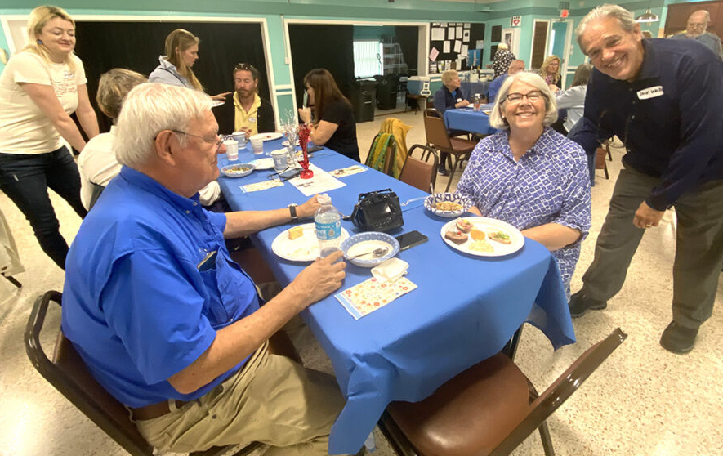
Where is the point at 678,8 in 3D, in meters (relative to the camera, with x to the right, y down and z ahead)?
(6.92, -4.79, 7.57)

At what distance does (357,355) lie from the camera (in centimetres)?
83

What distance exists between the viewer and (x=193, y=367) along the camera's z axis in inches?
31.9

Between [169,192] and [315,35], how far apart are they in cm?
784

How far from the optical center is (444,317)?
0.93 meters

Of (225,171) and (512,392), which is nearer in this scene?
(512,392)

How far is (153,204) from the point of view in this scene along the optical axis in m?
0.89

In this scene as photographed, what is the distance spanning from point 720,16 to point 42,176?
37.4ft

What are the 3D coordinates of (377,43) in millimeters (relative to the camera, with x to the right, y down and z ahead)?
(458, -5309, 10221)

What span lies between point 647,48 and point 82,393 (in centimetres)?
219

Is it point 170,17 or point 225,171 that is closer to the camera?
point 225,171

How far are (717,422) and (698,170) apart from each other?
3.36ft

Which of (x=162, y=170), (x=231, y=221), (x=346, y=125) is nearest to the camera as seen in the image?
(x=162, y=170)

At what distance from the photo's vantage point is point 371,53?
33.7 feet

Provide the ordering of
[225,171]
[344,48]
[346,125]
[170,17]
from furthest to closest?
[344,48], [170,17], [346,125], [225,171]

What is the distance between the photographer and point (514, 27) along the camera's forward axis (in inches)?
344

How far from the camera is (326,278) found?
41.0 inches

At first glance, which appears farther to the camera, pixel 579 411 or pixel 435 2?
pixel 435 2

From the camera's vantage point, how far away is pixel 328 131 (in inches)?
109

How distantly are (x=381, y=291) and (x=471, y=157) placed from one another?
1.01 meters

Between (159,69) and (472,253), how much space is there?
2.72 meters

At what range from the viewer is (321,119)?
2.85m

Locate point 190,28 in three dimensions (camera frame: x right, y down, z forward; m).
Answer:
(-2.86, -3.36, 6.05)
